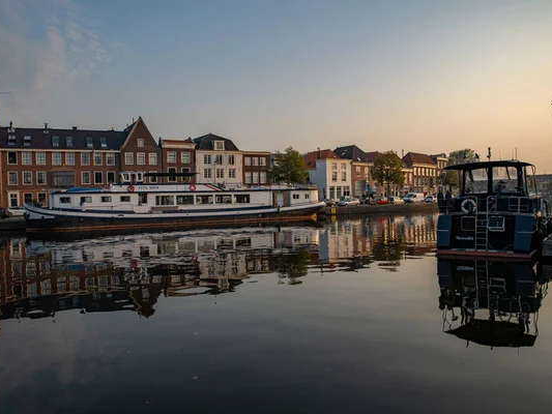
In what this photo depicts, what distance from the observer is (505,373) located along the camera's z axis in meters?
7.70

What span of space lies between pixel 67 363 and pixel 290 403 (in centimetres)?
445

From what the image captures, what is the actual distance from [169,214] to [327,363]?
39654mm

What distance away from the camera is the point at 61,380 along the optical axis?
7.64 m

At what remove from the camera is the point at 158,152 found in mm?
65974

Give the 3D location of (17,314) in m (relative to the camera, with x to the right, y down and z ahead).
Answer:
(-6.91, 2.86, 11.93)

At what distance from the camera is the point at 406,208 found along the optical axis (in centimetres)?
7284

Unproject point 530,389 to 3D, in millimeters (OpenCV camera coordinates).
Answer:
(3995, 2867, 7118)

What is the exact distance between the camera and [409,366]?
796 cm

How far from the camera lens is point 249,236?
33.3 meters

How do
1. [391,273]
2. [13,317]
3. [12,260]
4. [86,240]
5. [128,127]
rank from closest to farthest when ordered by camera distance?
[13,317] < [391,273] < [12,260] < [86,240] < [128,127]

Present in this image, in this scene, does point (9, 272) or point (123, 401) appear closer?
point (123, 401)

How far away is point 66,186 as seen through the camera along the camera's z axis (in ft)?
201

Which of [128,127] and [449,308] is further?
[128,127]

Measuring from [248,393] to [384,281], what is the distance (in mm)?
9570

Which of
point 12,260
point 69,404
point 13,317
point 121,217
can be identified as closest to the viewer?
point 69,404

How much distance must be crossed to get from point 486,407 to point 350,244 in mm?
20788

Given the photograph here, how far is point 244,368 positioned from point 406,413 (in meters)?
2.88

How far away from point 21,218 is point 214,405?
45.9 meters

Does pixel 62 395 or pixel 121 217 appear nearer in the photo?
pixel 62 395

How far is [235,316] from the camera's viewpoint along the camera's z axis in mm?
11371

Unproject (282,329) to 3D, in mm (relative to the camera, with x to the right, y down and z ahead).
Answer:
(139, 2773, 10182)

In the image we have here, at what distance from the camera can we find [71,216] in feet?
134
